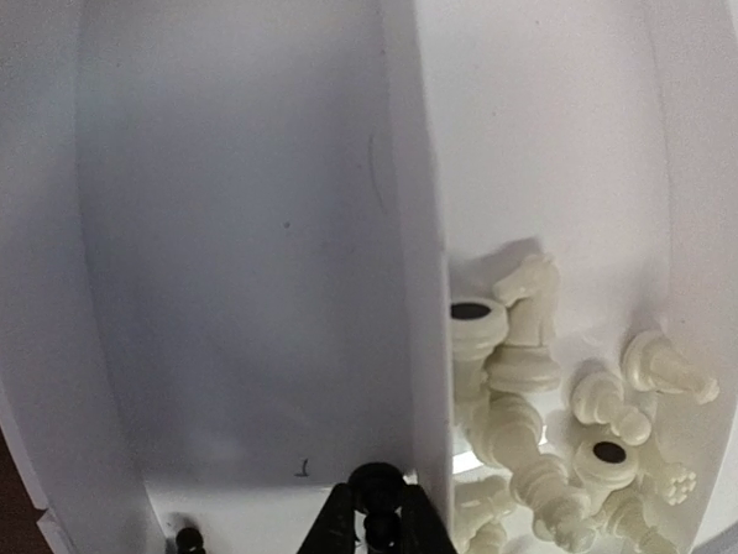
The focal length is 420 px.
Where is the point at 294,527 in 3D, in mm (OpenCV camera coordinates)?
(-21, 70, 101)

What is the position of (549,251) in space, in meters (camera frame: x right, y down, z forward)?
(0.044, -0.006, 0.096)

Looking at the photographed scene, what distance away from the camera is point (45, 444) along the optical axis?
0.195 feet

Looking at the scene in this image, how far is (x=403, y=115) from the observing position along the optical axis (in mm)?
87

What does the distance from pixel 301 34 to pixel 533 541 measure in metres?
0.159

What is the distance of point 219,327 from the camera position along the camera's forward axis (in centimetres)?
9.1

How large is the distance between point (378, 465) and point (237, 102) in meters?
0.094

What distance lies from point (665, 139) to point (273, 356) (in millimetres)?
121

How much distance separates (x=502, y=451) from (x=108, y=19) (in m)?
0.143

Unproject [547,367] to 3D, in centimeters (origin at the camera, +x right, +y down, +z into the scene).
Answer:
(3.9, 2.0, 8.4)

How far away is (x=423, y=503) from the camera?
79 millimetres

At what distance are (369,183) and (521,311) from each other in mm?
44

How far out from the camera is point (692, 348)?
9.1 centimetres

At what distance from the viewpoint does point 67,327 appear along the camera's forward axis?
0.247 feet

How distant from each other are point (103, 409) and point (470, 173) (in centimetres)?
10.5

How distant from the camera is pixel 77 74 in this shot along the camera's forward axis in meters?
0.078

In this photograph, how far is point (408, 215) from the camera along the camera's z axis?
3.53 inches

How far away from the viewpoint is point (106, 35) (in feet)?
0.256
